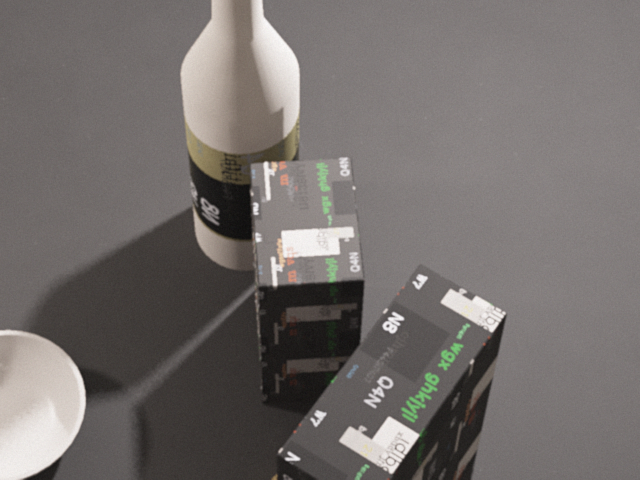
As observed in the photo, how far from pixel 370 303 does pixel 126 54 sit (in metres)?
0.29

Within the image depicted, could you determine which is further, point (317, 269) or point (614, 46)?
point (614, 46)

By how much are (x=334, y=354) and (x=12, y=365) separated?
0.23 m

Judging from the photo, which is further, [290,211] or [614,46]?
[614,46]

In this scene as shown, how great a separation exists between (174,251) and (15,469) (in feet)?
0.67

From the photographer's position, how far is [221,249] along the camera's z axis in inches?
48.19

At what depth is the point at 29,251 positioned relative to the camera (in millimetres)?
1248

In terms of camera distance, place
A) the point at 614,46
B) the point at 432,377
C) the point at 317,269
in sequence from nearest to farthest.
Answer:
the point at 432,377
the point at 317,269
the point at 614,46

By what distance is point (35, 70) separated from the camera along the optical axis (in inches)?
52.53

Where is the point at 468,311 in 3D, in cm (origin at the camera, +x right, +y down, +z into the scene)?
(8.6, 4.1, 98.9)

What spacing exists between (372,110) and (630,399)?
30.3 cm

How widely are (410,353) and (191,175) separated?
273 mm

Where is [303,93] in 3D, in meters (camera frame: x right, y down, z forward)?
(-0.013, -0.114, 1.326)

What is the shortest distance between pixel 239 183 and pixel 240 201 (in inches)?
0.87

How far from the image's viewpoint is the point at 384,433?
0.95 metres

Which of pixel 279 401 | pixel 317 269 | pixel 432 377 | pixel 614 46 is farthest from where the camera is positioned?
pixel 614 46

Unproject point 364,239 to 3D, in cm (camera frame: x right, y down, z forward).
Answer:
(3.3, 0.0, 125.7)

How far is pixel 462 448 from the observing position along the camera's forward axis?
109.3 centimetres

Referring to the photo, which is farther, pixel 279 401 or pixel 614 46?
pixel 614 46

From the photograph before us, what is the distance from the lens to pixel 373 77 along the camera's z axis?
4.379 ft

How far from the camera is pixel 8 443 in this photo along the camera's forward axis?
3.817ft

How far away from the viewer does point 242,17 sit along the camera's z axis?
103.1 cm

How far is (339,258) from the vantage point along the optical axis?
1057mm
